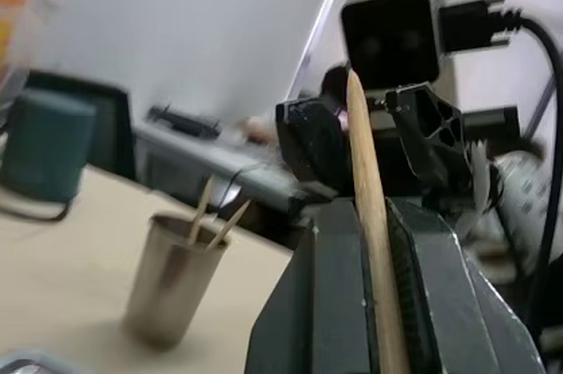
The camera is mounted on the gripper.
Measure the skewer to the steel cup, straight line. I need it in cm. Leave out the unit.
33.0
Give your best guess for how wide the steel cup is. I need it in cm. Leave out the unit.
5.2
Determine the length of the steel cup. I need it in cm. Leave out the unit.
9.3
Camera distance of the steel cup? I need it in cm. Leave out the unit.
39.5
